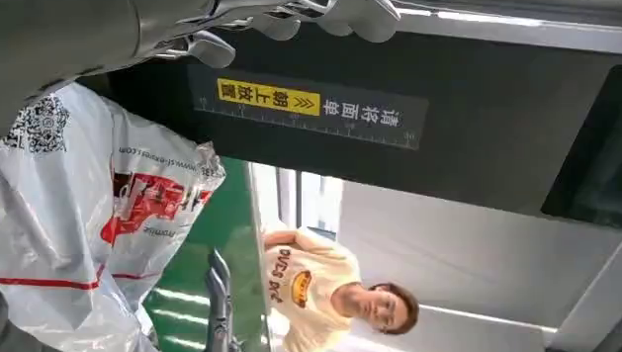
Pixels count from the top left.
Question: How much more depth does the point at <585, 220> have than the point at <547, 115>? Reply in plain English.
Answer: I'd say 4.9 cm.

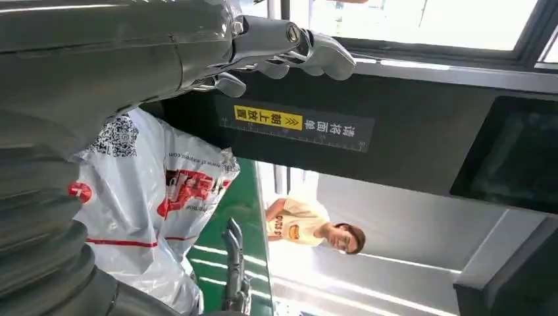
Question: How much more depth does the point at <421, 264> have than the point at <411, 95>? Reply in plain English.
Answer: I'd say 303.2 cm.

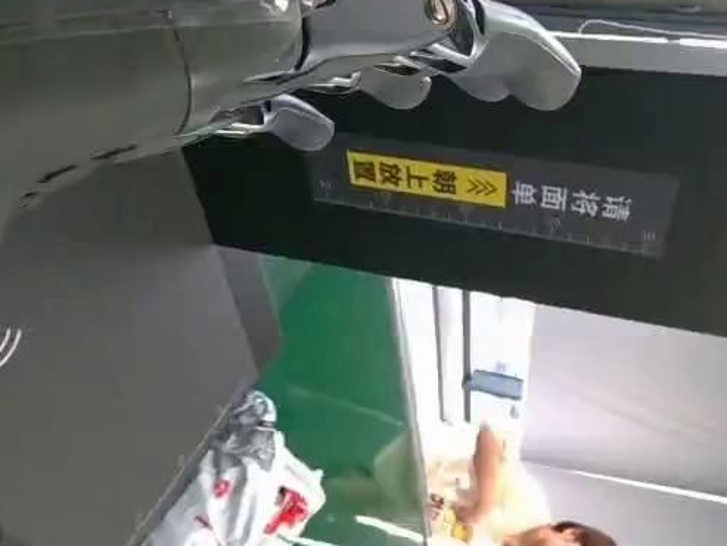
Question: How much more depth does the point at <325, 251> have than the point at <463, 201>? Reply in plain English.
Answer: I'd say 6.4 cm.

